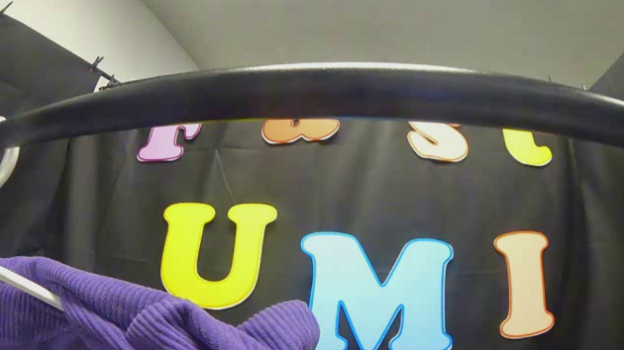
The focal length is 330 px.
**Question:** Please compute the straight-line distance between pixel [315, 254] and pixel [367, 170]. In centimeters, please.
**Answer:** approximately 28.0 cm

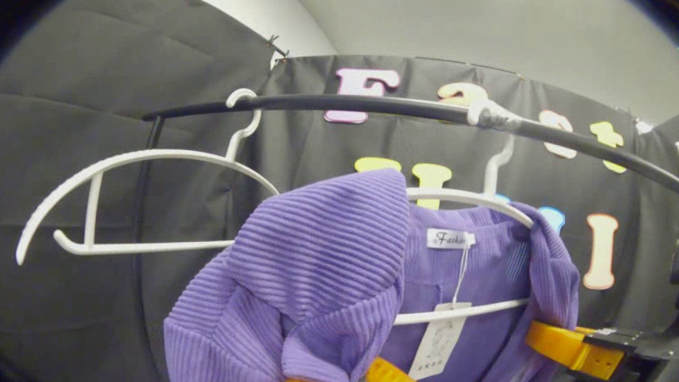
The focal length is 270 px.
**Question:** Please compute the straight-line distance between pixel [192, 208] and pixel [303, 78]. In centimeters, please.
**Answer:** approximately 83.8 cm

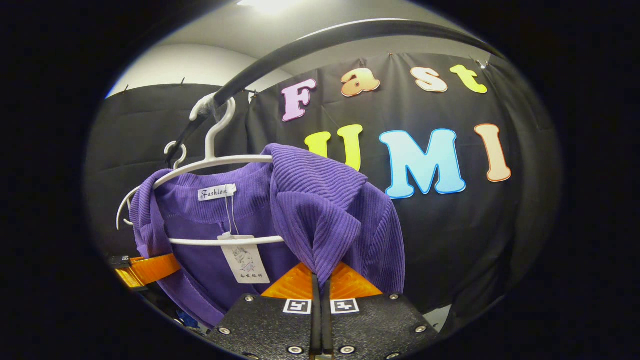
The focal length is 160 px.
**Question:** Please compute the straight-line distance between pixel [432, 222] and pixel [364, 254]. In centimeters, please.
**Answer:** approximately 55.0 cm

